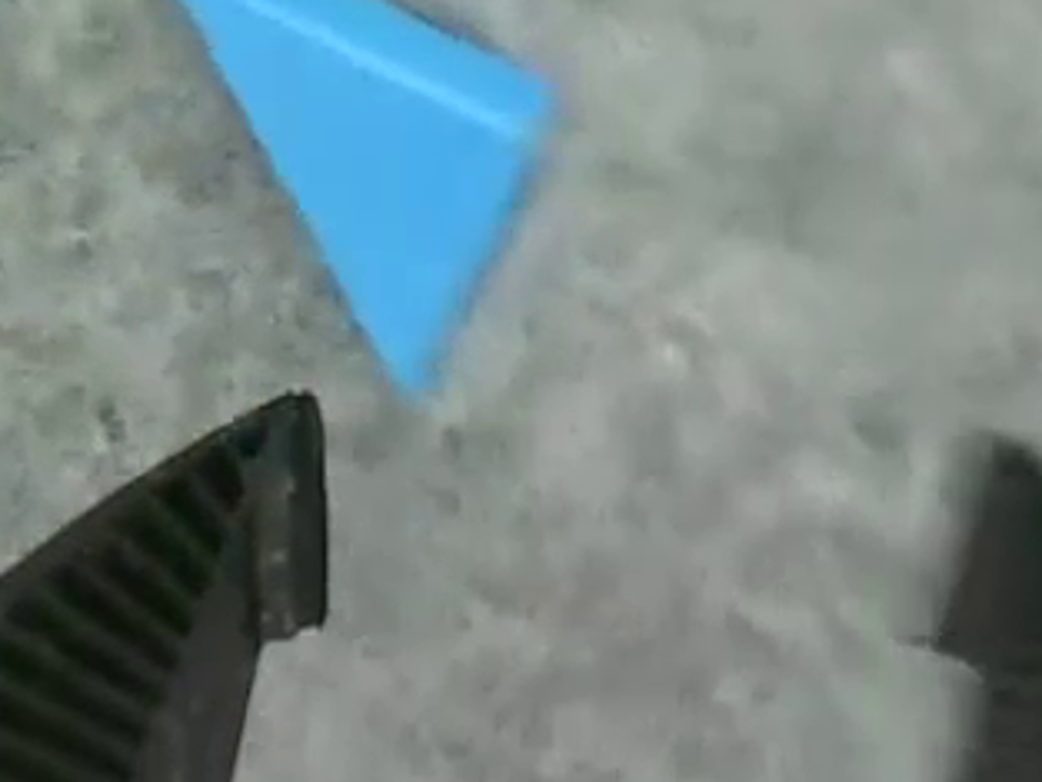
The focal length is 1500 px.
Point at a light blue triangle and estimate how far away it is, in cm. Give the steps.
Position in the image: (374, 138)
Edge pixels: (273, 172), (488, 50)
Apparent size = sqrt((488 - 273)^2 + (172 - 50)^2) = 247 px
Physical size: about 2.2 cm
Distance = focal length * physical size / apparent size = 1500 * 2.2 / 247 = 13.4 cm
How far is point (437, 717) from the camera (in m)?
0.167
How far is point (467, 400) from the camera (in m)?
0.149
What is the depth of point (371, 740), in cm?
16.9
